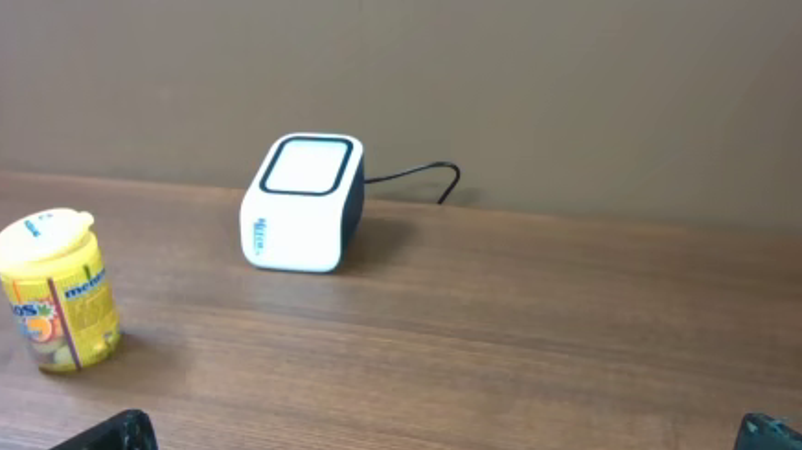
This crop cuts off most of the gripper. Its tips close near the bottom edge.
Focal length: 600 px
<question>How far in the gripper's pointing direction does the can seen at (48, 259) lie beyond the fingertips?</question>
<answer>24.6 cm.</answer>
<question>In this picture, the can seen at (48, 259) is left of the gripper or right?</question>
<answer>Left.</answer>
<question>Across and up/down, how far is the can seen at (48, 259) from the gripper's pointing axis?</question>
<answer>Left 24.4 cm and down 10.1 cm.</answer>
